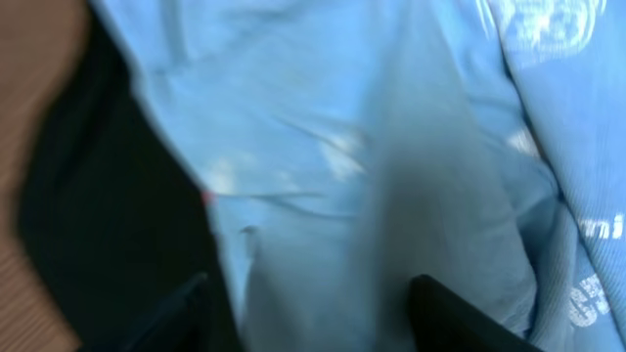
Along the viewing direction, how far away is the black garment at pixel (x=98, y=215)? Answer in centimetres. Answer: ~14.7 cm.
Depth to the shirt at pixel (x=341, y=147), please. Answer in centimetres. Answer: ~12.6 cm.
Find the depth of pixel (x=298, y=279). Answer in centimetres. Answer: ~12.3 cm.
